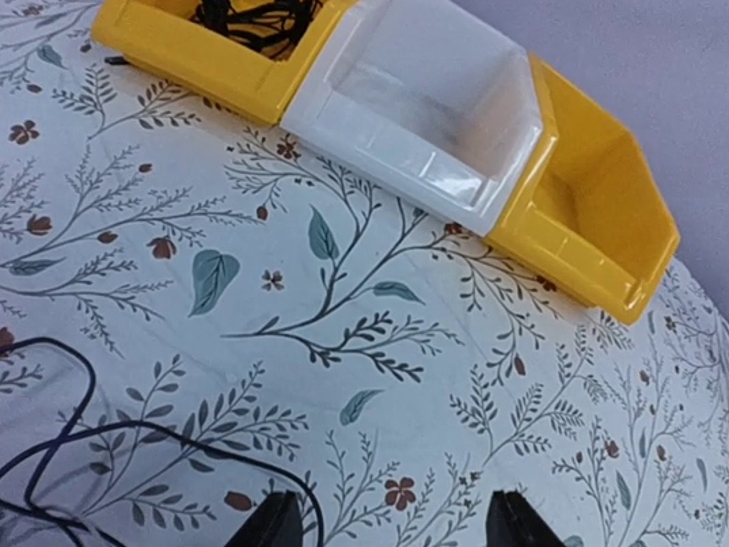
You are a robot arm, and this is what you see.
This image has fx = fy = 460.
To touch the yellow bin at (143, 21), the robot must shift its gripper 5.1 in left, 4.9 in up and 6.4 in forward.
